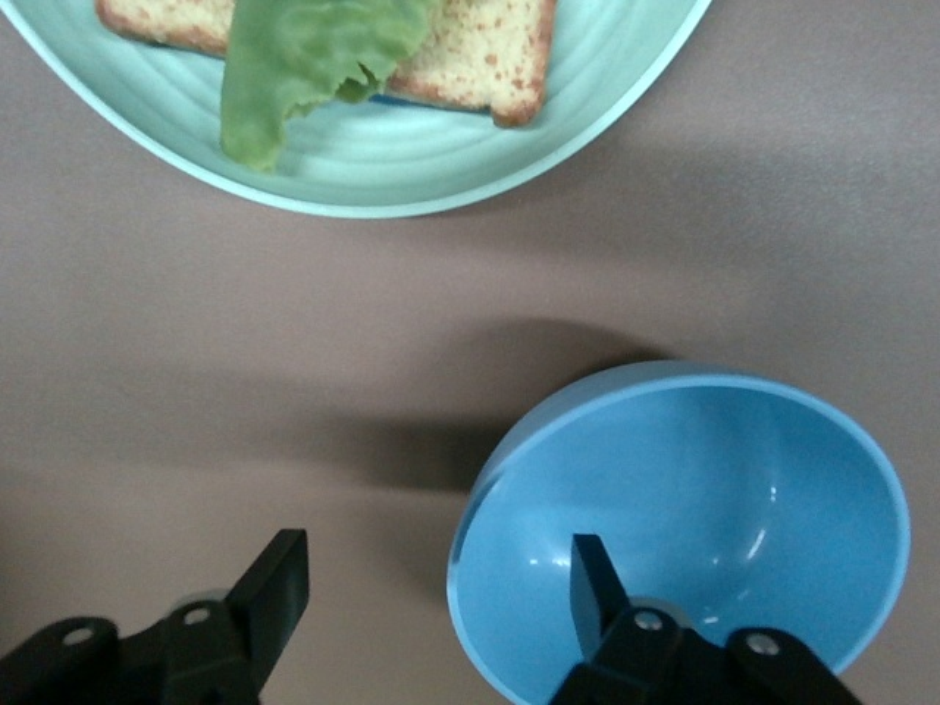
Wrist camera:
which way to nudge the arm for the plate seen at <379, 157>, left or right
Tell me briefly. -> Left, I think.
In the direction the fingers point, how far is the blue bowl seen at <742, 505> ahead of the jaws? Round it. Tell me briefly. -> About 5 centimetres.
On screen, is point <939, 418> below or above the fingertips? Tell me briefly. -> Point <939, 418> appears above the fingertips in the 2D image.
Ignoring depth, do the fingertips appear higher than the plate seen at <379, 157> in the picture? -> No.
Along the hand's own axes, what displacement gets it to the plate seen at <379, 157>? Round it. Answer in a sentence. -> Go 2 centimetres to the left, 12 centimetres up and 2 centimetres forward.
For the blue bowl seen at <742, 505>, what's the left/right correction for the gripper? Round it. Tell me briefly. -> 11 centimetres to the right or so.
